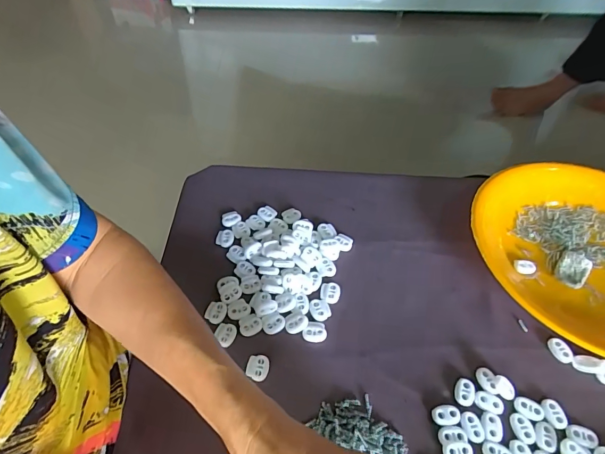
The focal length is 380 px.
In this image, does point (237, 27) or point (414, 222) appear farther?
point (237, 27)

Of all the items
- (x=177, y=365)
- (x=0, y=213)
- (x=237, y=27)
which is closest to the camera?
(x=0, y=213)

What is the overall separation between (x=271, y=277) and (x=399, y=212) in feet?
0.584

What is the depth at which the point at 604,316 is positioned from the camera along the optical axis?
1.266ft

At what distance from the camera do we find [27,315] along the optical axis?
24.2 centimetres

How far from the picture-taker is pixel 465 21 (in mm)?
2200

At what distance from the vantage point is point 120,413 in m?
0.297

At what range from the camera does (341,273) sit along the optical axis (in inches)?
15.97

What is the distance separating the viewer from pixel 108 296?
272 mm

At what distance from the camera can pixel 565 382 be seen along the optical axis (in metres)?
0.354

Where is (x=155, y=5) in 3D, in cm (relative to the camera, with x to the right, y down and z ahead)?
(-93.9, -141.2, 233.4)

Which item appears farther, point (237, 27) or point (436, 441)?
point (237, 27)

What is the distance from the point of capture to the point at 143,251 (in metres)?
0.304

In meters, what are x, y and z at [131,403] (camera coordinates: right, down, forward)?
(-0.144, 0.148, 0.310)

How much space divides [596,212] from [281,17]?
2051mm

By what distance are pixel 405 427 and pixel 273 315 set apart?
0.144 m

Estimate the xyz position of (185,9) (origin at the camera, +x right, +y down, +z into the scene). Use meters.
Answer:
(-0.705, -1.299, 2.207)

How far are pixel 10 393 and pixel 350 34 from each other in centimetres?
246.5

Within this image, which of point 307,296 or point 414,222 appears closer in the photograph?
point 307,296

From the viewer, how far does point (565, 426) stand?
12.79 inches

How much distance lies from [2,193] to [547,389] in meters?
0.443

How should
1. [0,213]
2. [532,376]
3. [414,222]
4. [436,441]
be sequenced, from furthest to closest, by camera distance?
1. [414,222]
2. [532,376]
3. [436,441]
4. [0,213]

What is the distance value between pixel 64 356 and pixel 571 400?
0.420m
